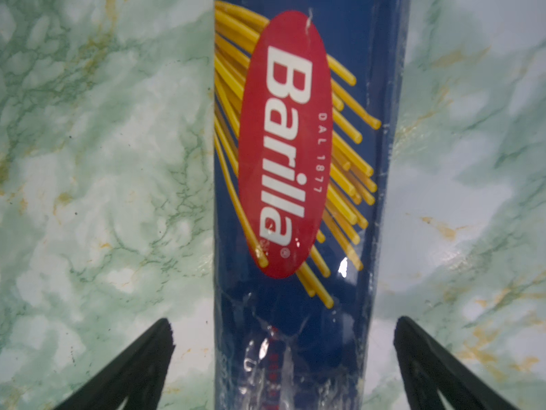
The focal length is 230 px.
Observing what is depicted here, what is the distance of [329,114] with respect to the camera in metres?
0.076

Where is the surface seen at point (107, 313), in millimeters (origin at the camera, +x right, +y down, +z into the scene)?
(-112, 69, 158)

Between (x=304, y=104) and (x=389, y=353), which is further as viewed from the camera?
(x=389, y=353)

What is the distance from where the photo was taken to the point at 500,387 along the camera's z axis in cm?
10.8

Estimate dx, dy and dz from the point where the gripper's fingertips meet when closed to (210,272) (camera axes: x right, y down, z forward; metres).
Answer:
(-0.039, -0.012, 0.041)

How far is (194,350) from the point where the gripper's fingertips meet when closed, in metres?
0.081

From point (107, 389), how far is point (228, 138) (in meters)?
0.083

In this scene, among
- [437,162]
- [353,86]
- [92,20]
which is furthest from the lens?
[92,20]

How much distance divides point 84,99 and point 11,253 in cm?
12.4

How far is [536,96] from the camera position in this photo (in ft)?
0.302

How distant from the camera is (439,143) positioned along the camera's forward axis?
0.335 feet

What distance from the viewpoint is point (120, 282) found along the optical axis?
0.501 feet

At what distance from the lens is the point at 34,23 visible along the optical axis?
0.142 metres

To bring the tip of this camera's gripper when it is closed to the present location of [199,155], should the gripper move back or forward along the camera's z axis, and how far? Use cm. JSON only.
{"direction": "forward", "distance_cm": 3.3}

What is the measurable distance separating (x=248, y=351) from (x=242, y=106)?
0.086 metres

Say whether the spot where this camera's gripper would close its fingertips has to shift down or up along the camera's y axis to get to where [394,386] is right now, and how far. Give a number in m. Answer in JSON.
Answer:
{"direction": "down", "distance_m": 0.040}

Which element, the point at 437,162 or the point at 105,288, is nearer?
the point at 437,162

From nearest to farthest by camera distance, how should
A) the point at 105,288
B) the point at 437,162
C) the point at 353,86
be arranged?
the point at 353,86, the point at 437,162, the point at 105,288

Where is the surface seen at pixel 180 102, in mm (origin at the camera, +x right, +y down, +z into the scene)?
(-52, -54, 128)

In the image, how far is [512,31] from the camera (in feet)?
0.299

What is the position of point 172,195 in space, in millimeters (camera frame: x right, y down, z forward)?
(-59, -6, 136)

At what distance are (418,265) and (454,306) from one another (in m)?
0.024

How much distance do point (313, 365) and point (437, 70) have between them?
4.94 inches

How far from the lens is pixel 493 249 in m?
0.103

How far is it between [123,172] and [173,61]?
0.068 m

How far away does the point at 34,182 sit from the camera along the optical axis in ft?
0.519
